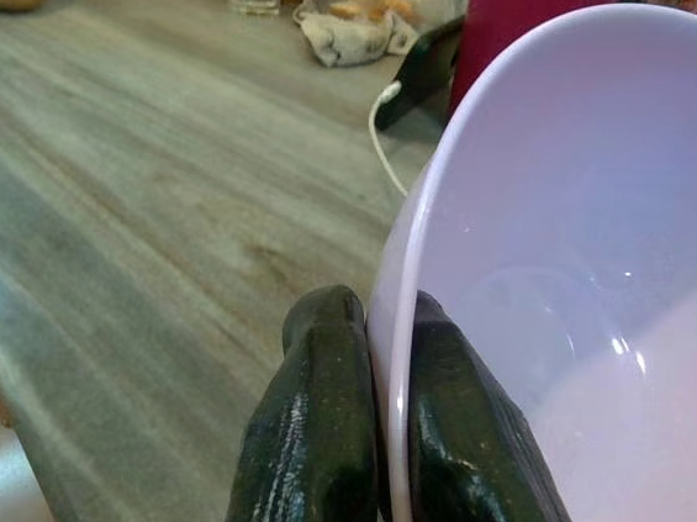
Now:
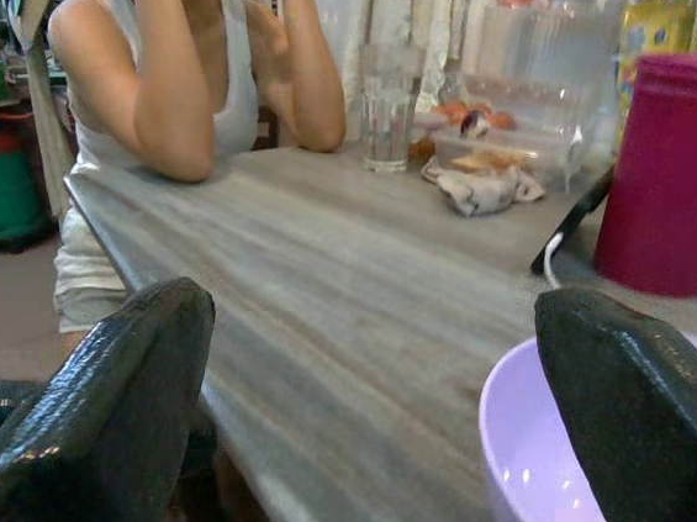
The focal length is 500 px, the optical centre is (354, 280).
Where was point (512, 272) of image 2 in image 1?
[355, 126]
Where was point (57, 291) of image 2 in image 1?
out of view
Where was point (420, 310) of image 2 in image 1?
[234, 164]
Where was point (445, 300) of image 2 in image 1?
[267, 154]
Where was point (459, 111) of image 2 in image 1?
out of view
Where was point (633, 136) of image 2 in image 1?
out of view
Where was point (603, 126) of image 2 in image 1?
out of view
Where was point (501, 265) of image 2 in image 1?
[345, 119]
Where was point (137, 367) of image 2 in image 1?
on the gripper
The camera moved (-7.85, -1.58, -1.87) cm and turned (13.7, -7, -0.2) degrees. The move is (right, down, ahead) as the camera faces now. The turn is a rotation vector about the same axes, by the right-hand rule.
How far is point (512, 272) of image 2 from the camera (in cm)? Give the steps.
Match in image 1: (355, 126)
Lens distortion: small
Corrected for the turn = (355, 126) rotated by (-13.7, 7, 0.2) degrees = (416, 250)
Parallax in x = 416 - 512 = -96 px
Pixels from centre = 416 - 354 = 62 px
Depth = (focal length * move right - pixels from centre * move ahead) / parallax = (500 * (-7.85) - 62 * (-1.87)) / (-96) = (-3925 - (-115.94)) / (-96) = -3809.06 / (-96) = 39.7 cm
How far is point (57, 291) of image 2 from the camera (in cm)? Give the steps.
Match in image 1: out of view, so can't triangulate
Depth ~ 80.2 cm
